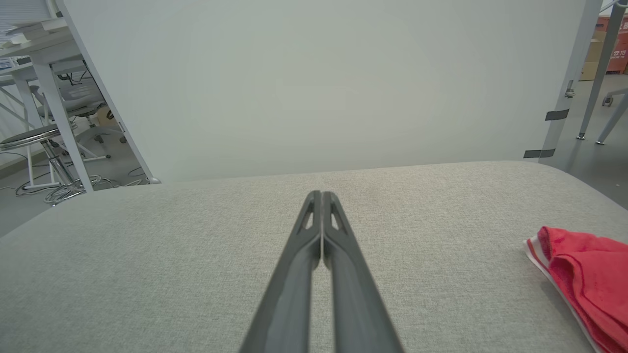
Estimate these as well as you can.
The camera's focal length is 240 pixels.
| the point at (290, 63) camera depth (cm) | 57 |
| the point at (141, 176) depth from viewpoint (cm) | 159 |
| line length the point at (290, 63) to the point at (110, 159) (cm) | 230 |
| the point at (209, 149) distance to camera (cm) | 75 |
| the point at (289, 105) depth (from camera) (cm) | 62 |
